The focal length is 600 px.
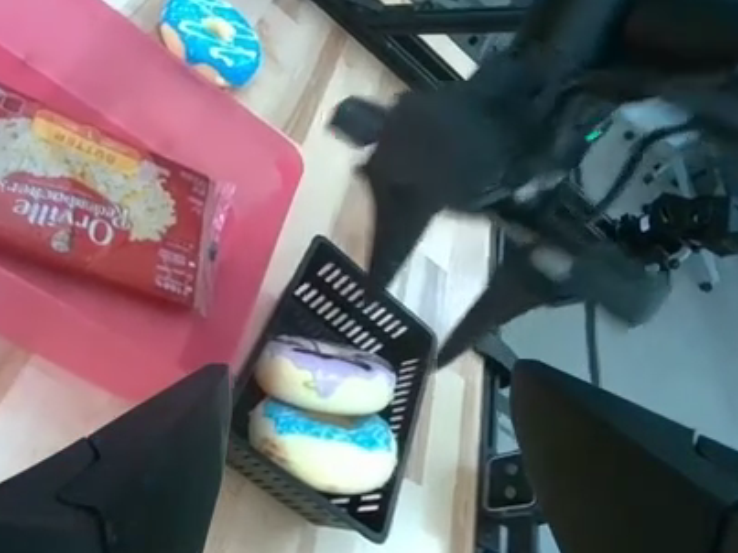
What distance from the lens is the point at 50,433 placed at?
273 millimetres

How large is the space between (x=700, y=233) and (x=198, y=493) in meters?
0.802

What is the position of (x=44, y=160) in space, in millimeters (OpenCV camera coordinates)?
(-181, -65, 317)

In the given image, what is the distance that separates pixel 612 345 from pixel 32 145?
101.31 inches

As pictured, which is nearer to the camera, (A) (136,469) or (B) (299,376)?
(A) (136,469)

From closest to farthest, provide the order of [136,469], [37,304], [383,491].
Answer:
1. [136,469]
2. [37,304]
3. [383,491]

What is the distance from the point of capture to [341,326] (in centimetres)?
41.2

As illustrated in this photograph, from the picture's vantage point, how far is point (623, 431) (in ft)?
0.255

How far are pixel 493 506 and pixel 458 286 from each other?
0.678ft

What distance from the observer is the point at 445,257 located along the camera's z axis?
0.577 m

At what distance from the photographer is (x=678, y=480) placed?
0.218 ft

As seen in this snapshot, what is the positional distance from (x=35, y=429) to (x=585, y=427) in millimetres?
269

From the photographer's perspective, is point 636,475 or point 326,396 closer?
point 636,475

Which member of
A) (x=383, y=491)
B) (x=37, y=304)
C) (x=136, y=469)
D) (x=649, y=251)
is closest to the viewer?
(x=136, y=469)

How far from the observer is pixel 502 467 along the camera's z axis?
45.1cm

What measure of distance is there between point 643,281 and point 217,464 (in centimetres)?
20.4

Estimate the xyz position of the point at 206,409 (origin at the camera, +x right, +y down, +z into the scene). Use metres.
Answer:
(-0.024, 0.020, 0.086)

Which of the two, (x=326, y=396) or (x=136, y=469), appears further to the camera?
(x=326, y=396)

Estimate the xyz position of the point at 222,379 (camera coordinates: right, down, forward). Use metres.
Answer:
(-0.025, 0.017, 0.097)

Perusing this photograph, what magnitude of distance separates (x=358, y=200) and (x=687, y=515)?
0.472 metres

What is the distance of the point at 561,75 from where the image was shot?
254mm

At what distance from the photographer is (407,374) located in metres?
0.399

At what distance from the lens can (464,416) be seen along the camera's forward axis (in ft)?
1.598
